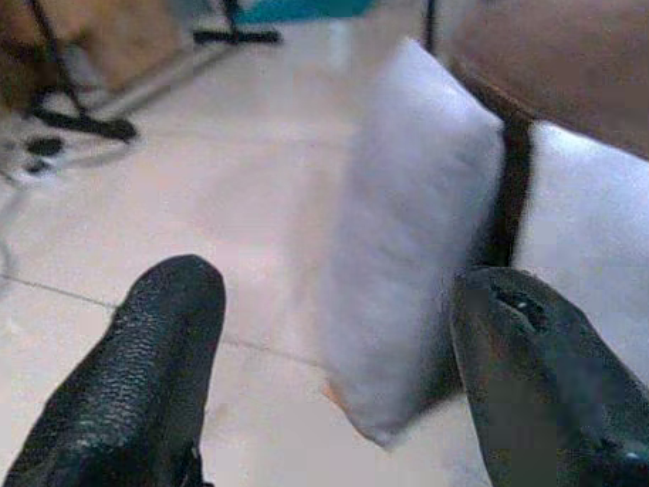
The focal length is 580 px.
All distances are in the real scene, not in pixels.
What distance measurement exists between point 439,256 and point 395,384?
0.546ft

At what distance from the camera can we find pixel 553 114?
0.50m

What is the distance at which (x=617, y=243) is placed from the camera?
38.5 centimetres

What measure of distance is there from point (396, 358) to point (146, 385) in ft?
1.85

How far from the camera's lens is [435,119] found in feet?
1.65

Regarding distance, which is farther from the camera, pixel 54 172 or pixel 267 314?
pixel 54 172

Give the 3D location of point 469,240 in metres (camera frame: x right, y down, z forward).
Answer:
(0.129, -0.002, 0.528)

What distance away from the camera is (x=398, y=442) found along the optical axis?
67.0 cm

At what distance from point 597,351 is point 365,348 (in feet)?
1.84

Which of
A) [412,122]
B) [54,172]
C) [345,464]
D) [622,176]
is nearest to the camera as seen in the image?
[622,176]

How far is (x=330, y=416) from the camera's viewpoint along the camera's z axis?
71.3 centimetres

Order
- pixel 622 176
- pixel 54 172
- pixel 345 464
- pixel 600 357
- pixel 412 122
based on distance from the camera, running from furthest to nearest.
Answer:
pixel 54 172 → pixel 345 464 → pixel 412 122 → pixel 622 176 → pixel 600 357

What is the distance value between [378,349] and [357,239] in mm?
120

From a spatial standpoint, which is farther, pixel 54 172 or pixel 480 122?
pixel 54 172

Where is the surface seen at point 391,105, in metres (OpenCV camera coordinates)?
(0.064, -0.131, 0.559)

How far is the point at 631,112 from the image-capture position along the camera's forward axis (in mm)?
452

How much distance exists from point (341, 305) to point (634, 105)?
1.106ft

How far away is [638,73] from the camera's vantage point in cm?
46.5

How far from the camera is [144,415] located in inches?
2.41

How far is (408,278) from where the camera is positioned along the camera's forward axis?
0.56m

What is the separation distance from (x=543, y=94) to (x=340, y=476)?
1.464 ft

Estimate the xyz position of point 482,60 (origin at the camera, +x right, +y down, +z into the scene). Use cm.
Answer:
(15.8, -18.4, 59.1)

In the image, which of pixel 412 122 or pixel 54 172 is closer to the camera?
pixel 412 122
